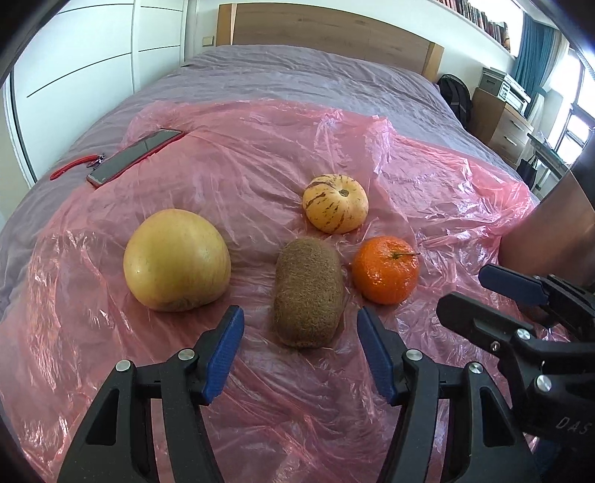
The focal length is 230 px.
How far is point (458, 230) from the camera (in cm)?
18.9
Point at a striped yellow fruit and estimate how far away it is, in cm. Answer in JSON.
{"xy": [335, 203], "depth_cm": 16.7}
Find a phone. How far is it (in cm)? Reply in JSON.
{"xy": [136, 156], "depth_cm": 23.8}
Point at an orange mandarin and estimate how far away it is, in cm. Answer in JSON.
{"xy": [386, 270], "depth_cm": 13.4}
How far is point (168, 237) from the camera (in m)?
0.104
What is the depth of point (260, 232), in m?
0.166
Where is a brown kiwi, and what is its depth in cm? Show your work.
Position in the image: (308, 292)
Edge pixels: (274, 289), (345, 296)
Size in the image = sqrt((345 - 274)**2 + (296 - 289)**2) = 71 px
Real size ~ 4.2 cm
Depth = focal length * real size / size in the image = 230 * 4.2 / 71 = 13.6 cm
